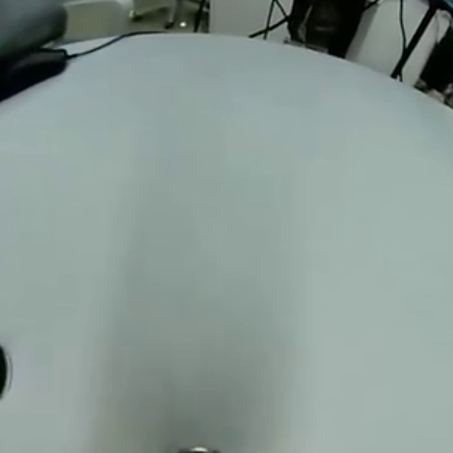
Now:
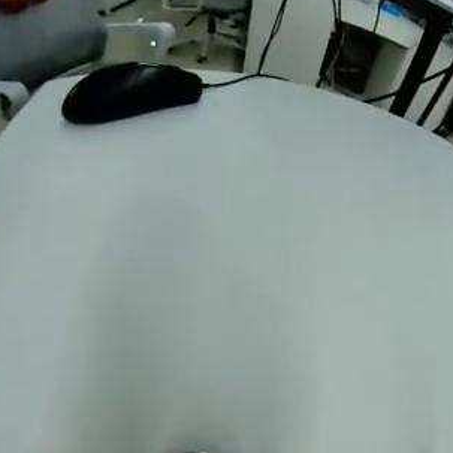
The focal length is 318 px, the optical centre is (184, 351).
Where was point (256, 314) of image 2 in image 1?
[55, 227]
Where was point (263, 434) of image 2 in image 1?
[48, 321]
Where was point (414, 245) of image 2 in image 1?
[249, 147]
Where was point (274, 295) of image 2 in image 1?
[73, 210]
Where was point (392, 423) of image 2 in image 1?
[184, 311]
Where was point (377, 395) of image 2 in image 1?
[165, 283]
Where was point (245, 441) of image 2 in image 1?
[34, 328]
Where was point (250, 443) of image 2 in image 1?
[37, 329]
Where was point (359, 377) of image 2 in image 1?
[144, 267]
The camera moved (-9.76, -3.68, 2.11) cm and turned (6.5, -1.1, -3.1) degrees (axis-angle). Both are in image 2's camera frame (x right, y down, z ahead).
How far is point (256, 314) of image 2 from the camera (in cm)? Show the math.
In image 1: (55, 227)
Lens distortion: too large to triangulate
Depth: about 14.3 cm
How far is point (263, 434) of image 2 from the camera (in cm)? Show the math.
In image 1: (48, 321)
Lens distortion: too large to triangulate
Depth: about 12.8 cm
